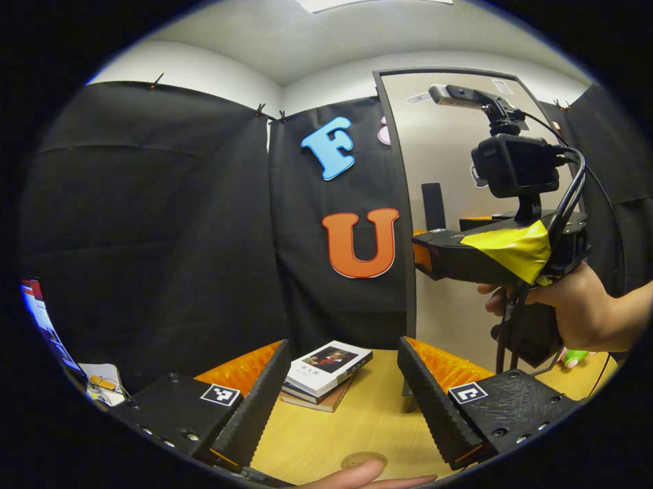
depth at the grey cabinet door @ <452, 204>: 29.0 cm
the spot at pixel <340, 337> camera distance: 84.6 cm
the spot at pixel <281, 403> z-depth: 43.1 cm
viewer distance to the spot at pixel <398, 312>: 72.1 cm
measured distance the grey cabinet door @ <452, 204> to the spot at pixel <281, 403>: 66.7 cm
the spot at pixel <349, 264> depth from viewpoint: 81.6 cm
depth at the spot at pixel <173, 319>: 60.5 cm
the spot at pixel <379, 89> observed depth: 32.4 cm
